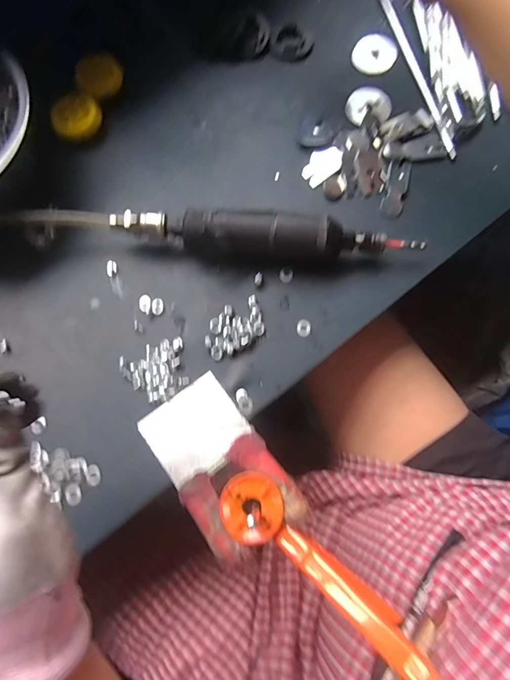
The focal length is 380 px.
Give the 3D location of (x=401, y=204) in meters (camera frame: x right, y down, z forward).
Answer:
(0.143, -0.132, 0.372)

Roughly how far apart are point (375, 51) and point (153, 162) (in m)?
0.27

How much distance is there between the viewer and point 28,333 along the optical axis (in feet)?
1.11

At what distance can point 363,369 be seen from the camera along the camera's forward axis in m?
0.42

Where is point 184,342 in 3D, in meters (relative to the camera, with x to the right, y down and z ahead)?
(-0.062, 0.002, 0.339)

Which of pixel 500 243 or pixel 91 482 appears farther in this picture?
pixel 500 243

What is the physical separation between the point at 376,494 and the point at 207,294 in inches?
10.62

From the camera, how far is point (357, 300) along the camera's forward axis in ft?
1.16

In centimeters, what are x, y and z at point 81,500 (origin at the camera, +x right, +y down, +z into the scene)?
(-13.8, 12.8, 30.4)

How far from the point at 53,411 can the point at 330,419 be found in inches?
11.65

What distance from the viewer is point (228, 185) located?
381 millimetres

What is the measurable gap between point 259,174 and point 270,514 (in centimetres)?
31.4

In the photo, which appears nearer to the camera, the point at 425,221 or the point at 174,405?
the point at 174,405

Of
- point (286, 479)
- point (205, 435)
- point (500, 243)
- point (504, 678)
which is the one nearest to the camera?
point (504, 678)

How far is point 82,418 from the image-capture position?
31.9 cm

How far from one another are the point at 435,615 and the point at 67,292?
40.1 cm

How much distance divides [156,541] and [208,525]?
18.0cm

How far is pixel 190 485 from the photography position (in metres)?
0.29

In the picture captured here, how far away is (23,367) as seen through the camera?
0.33 meters

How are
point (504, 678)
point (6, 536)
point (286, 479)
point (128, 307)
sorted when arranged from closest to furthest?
point (6, 536) < point (504, 678) < point (286, 479) < point (128, 307)

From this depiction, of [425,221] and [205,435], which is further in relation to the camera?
[425,221]

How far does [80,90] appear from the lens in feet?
1.25

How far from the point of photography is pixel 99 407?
32.2cm
